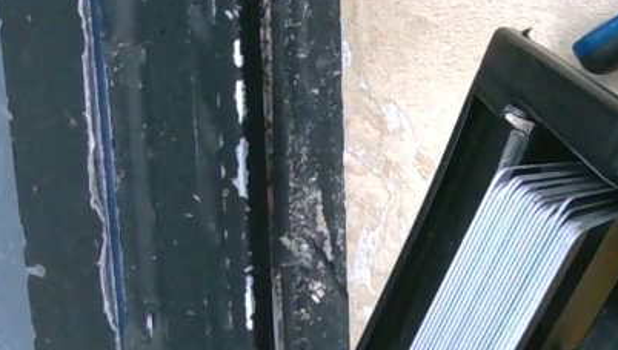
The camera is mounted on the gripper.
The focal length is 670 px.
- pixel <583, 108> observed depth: 3.9in
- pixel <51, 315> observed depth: 11.2in
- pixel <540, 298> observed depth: 4.4in
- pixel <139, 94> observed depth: 9.5in
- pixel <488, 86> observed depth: 4.7in
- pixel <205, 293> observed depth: 9.4in
